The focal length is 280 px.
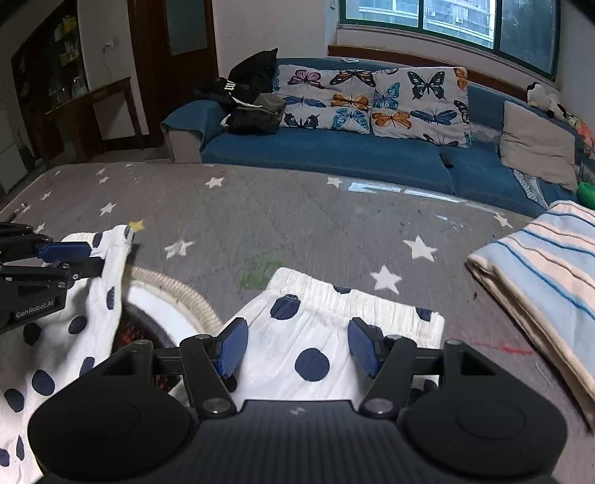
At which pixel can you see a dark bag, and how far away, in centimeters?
(253, 108), 123.1 centimeters

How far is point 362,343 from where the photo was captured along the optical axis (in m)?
0.117

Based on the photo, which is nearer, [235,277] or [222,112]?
[235,277]

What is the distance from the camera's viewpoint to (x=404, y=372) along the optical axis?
0.244 feet

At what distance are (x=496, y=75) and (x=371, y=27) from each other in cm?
110.2

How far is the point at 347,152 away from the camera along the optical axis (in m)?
1.139

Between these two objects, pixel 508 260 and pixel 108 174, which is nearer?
pixel 508 260

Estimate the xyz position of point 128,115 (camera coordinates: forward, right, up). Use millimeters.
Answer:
(2125, -1709, 1432)

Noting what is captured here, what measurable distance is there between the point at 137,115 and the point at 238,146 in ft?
6.033

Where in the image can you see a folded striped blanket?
[543,268]

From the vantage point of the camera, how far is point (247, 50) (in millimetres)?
1544

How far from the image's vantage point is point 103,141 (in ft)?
7.907

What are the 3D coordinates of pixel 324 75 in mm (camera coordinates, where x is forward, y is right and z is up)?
(1363, 160, 1074)

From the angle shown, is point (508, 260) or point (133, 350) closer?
point (133, 350)

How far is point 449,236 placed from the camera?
0.239m

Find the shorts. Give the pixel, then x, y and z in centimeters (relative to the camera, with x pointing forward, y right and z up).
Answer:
(305,335), at (16.6, 0.5, -4.8)

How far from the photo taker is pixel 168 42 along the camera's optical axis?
1.770m

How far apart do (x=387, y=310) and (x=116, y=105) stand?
3108mm

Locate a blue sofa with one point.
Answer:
[335, 149]

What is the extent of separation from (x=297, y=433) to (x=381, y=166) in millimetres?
1141

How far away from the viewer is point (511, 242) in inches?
7.76
